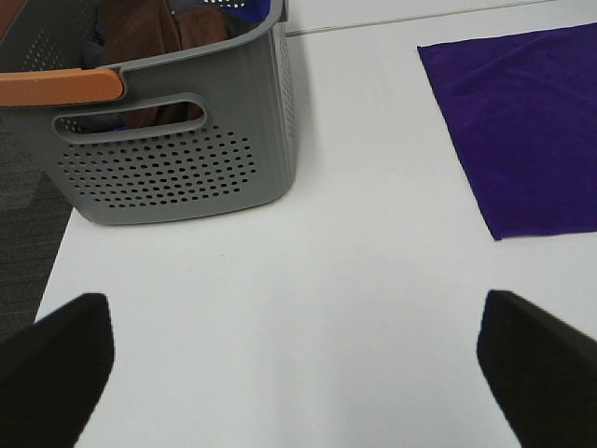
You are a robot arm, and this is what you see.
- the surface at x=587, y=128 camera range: 49 cm.
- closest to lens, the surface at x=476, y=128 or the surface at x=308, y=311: The surface at x=308, y=311.
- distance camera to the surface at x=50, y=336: 9 cm.
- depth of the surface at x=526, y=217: 43 cm.
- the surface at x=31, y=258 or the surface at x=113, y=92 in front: The surface at x=113, y=92.
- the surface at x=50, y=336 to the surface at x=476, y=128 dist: 51 cm.
